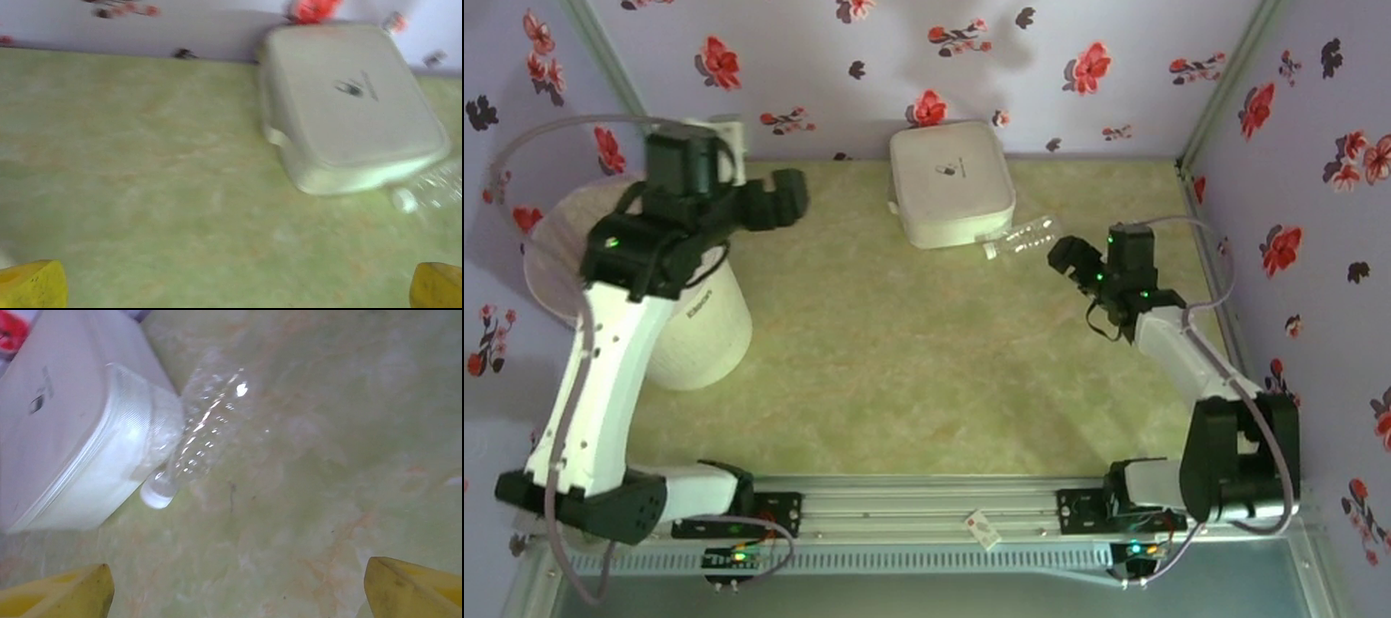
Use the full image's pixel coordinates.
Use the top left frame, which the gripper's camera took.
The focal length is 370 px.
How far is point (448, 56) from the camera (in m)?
0.71
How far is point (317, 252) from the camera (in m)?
0.50
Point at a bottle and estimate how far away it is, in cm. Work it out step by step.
Location: (448, 185)
Endpoints: (434, 166), (450, 205)
Apparent span = sqrt((450 - 434)**2 + (205 - 166)**2) = 42 px
True span ~ 6.5 cm
Depth = focal length * true span / apparent span = 370 * 6.5 / 42 = 57.3 cm
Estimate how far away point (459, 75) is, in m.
0.76
